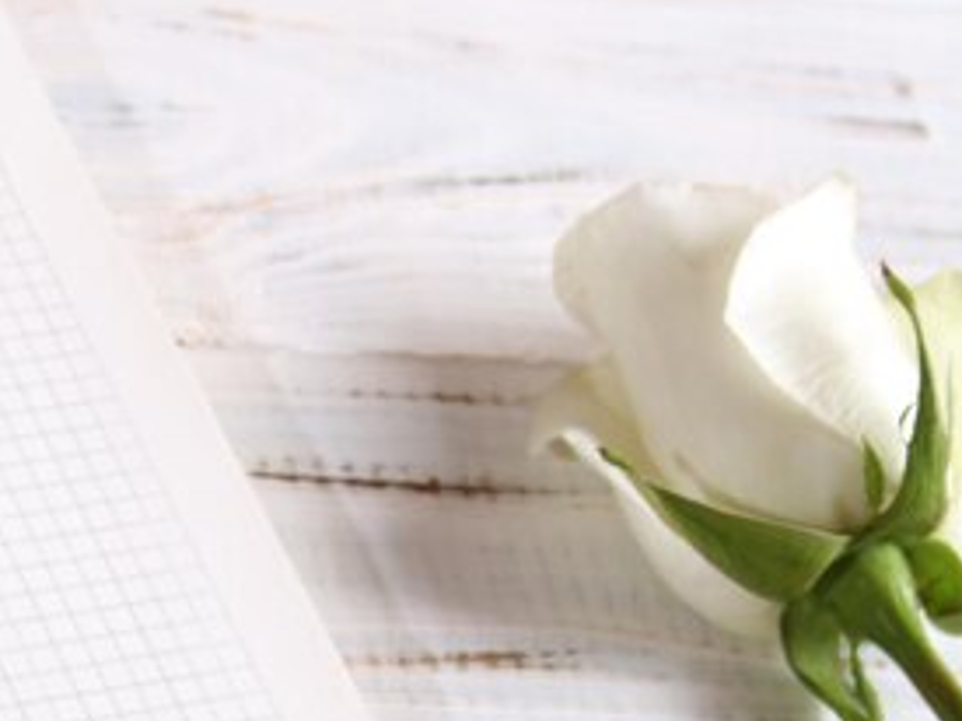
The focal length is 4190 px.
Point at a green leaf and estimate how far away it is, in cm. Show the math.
Pixel: (743, 540)
Edge pixels: (603, 453), (820, 575)
Span in the image = √((820 − 603)² + (575 − 453)²) = 249 px
Physical span ≈ 4.2 cm
Depth = focal length × physical span ÷ span in the image = 4190 × 4.2 ÷ 249 = 70.7 cm
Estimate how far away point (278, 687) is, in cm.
70.9
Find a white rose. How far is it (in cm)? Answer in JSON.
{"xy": [753, 369], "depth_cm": 71.5}
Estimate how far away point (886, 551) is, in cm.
71.5
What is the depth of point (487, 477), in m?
0.772
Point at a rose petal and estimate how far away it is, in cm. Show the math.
Pixel: (701, 358)
Edge pixels: (610, 201), (802, 523)
Span in the image = √((802 − 610)² + (523 − 201)²) = 375 px
Physical span ≈ 6.5 cm
Depth = focal length × physical span ÷ span in the image = 4190 × 6.5 ÷ 375 = 72.6 cm
